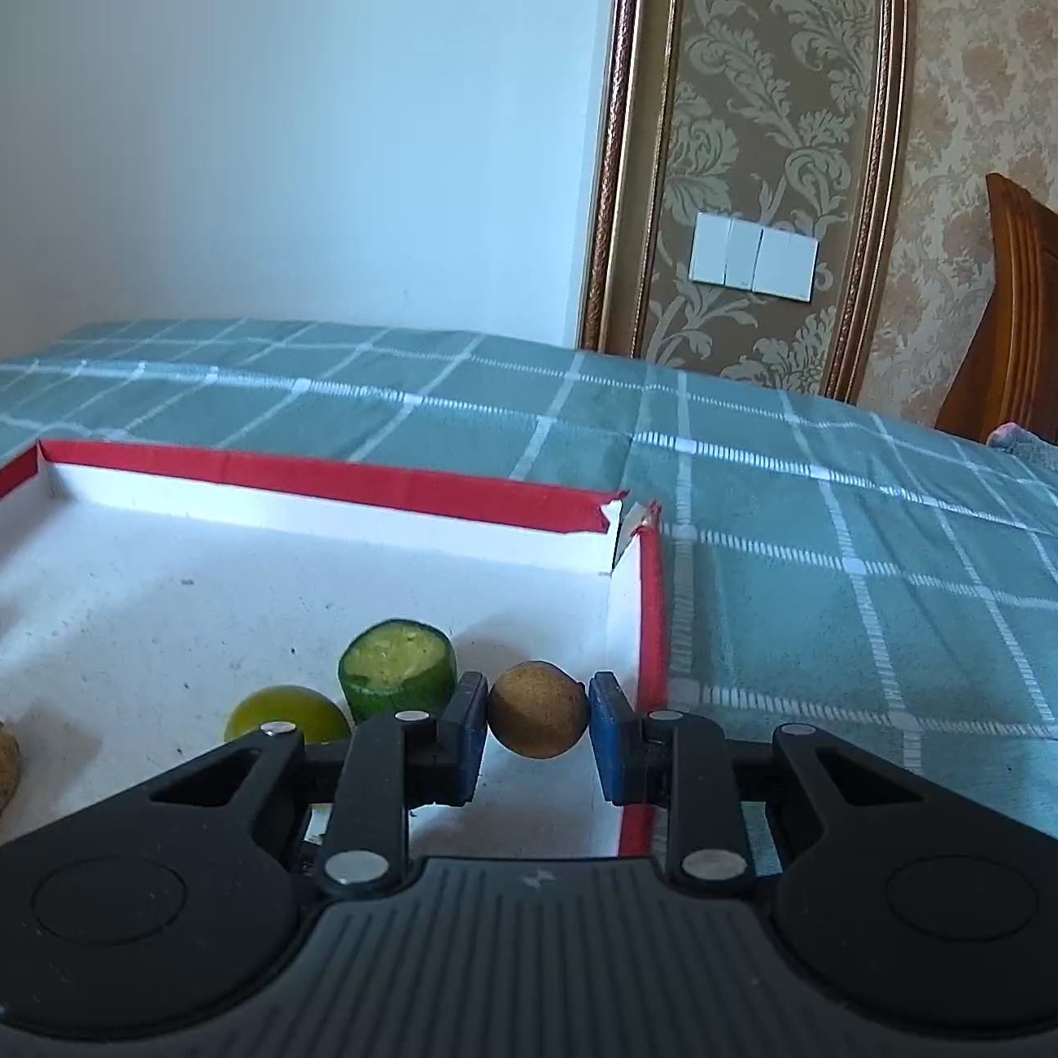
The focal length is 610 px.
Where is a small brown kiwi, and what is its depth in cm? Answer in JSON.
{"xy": [535, 703], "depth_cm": 12.6}
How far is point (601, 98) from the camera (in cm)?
56.2
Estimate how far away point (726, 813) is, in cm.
6.6
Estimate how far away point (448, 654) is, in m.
0.161
